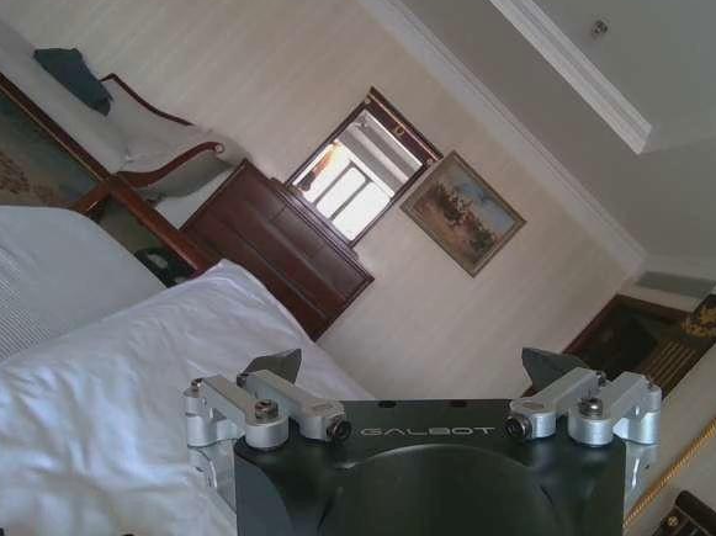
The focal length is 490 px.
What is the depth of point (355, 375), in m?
3.724
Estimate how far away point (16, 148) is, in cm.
273.6
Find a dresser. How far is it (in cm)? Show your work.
Position in the image: (276, 254)
Opposite edges: (216, 192), (344, 310)
Size in the image = sqrt((344 - 216)^2 + (310 - 192)^2) = 174 px
Real size ≈ 113.3 cm
Depth = focal length * real size / size in the image = 490 * 113.3 / 174 = 319.1 cm
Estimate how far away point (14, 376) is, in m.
0.581
